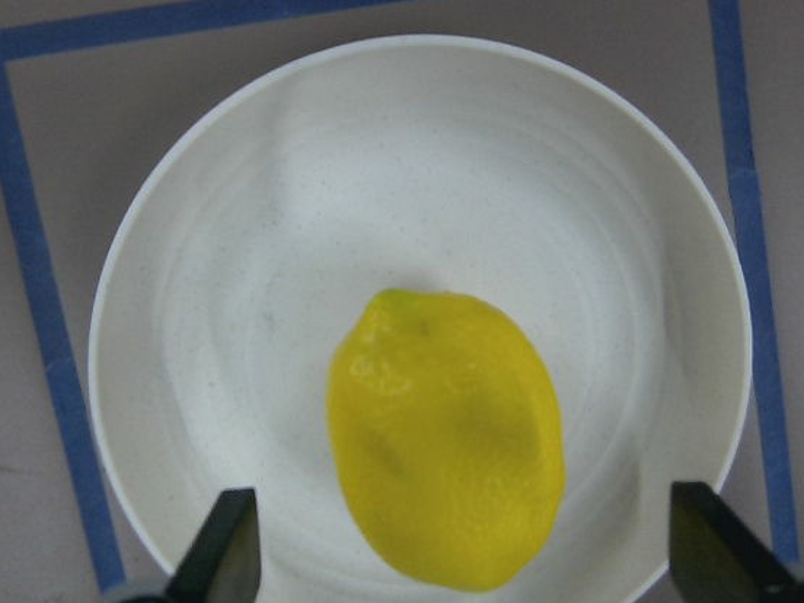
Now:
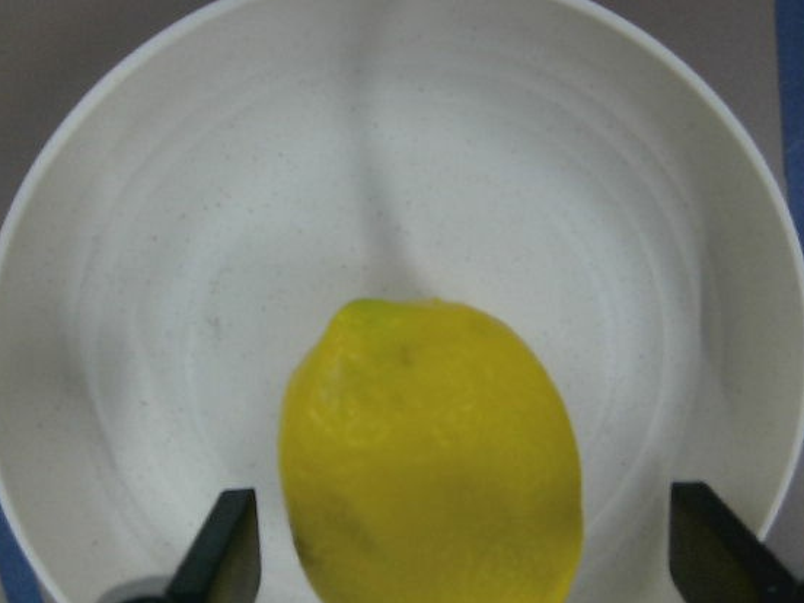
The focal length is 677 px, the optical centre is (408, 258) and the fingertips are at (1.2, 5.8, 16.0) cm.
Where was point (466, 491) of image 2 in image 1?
[471, 426]
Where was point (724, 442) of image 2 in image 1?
[686, 415]
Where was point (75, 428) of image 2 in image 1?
[157, 403]
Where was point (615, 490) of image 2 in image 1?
[597, 459]
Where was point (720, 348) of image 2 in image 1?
[680, 338]
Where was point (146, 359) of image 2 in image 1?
[214, 347]
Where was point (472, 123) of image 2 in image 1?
[475, 157]
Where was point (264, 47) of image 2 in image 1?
[313, 101]
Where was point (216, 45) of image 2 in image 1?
[277, 101]
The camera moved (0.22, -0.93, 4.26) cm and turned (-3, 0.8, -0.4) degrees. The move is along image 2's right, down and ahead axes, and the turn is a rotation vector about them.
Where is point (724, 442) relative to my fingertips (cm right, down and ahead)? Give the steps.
Match in image 1: (686, 415)
Lens distortion: small
Without the rotation = (686, 415) rotated by (3, -0.8, 0.4) degrees = (671, 379)
Parallax in y = 379 - 442 = -63 px
Pixels from centre = 379 - 258 = 121 px
Depth = (focal length * move down - pixels from centre * move ahead) / parallax = (677 * (-0.93) - 121 * 4.26) / (-63) = (-629.61 - 515.46) / (-63) = -1145.07 / (-63) = 18.2 cm
Right of the camera = (x - centre x) * depth / focal length = (724 - 408) * 18.2 / 677 = 8.5 cm
Down from the camera = (y - centre y) * depth / focal length = (442 - 258) * 18.2 / 677 = 4.9 cm
Offset = (right, down, depth) - fingertips = (8.5, 4.9, 18.2) - (1.2, 5.8, 16.0) = (7.3, -0.9, 2.2) cm
Between the fingers? no
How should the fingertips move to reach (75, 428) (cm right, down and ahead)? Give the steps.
Match in image 1: (157, 403)
Lens distortion: small
Without the rotation = (157, 403) rotated by (3, -0.8, 0.4) degrees = (148, 365)
Parallax in x = 148 - 75 = 73 px
Pixels from centre = 148 - 408 = -260 px
Depth = (focal length * move right - pixels from centre * move ahead) / parallax = (677 * 0.22 - (-260) * 4.26) / 73 = (148.94 - (-1107.6)) / 73 = 1256.54 / 73 = 17.2 cm
Right of the camera = (x - centre x) * depth / focal length = (75 - 408) * 17.2 / 677 = -8.5 cm
Down from the camera = (y - centre y) * depth / focal length = (428 - 258) * 17.2 / 677 = 4.3 cm
Offset = (right, down, depth) - fingertips = (-8.5, 4.3, 17.2) - (1.2, 5.8, 16.0) = (-9.7, -1.5, 1.2) cm
Between the fingers? no
